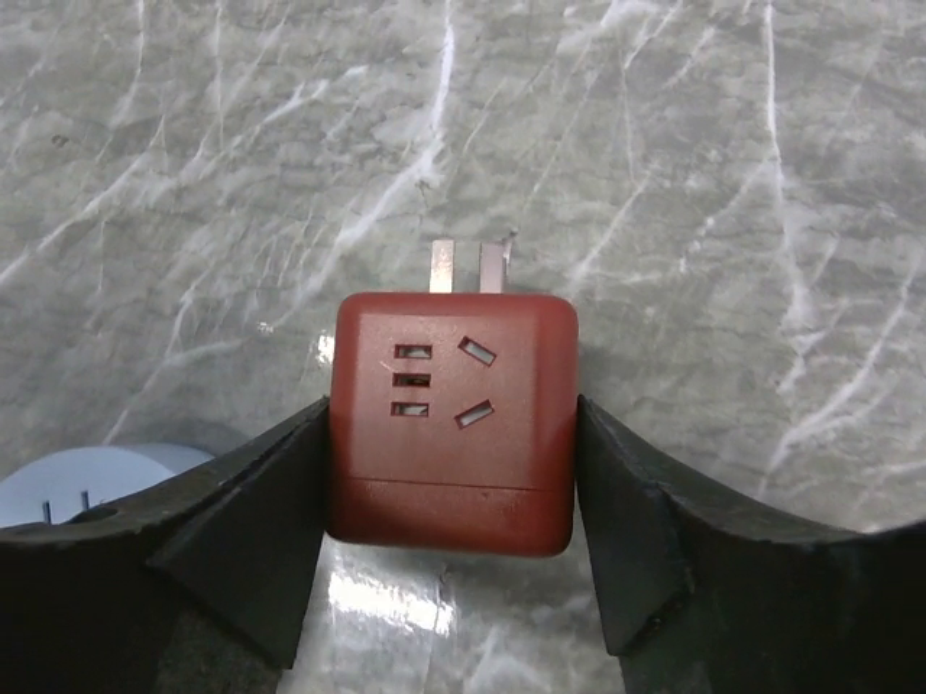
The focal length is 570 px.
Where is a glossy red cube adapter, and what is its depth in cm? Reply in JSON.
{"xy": [455, 393], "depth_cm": 12.3}
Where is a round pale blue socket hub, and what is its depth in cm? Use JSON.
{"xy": [65, 483], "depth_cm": 16.5}
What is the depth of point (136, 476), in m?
0.16
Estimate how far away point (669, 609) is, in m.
0.07
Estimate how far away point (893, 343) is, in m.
0.17
